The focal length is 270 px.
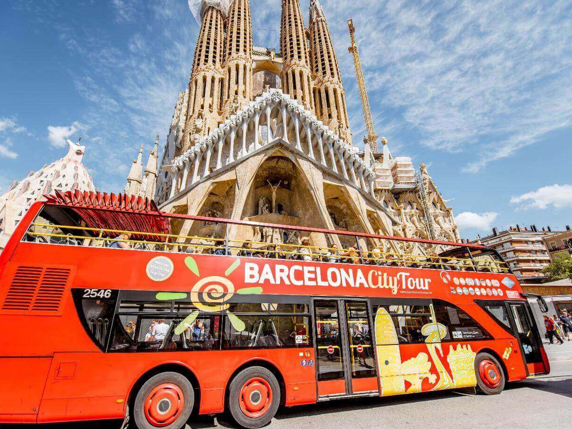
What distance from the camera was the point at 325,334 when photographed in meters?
5.37

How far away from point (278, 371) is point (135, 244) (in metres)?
3.98

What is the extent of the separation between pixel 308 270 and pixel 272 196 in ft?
66.4

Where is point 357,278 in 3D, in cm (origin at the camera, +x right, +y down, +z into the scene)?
(156, 141, 597)

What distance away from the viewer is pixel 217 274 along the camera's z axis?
495cm

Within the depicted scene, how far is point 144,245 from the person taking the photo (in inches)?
232

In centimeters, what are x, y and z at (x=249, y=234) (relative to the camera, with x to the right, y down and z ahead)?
(-322, 175, 2302)

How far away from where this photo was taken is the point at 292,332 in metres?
5.13

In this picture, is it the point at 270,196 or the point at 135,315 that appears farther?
the point at 270,196

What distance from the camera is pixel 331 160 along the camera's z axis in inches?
1004

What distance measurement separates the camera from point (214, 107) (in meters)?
32.8

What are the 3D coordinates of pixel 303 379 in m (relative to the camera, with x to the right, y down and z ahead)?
(0.31, 3.03, 4.96)

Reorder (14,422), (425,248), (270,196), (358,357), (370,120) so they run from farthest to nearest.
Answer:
(370,120) → (425,248) → (270,196) → (358,357) → (14,422)

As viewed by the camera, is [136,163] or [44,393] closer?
[44,393]

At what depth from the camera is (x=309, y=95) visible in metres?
37.3

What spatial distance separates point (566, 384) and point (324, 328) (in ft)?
22.1

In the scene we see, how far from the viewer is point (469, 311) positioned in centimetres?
660

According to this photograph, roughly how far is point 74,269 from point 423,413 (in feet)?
22.0

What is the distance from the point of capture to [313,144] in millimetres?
25962

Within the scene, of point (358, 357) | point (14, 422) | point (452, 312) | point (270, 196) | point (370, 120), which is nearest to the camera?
point (14, 422)

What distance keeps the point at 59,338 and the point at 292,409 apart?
4437mm

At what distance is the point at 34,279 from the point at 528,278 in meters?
59.4

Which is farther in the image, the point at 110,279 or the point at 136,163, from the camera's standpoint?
the point at 136,163
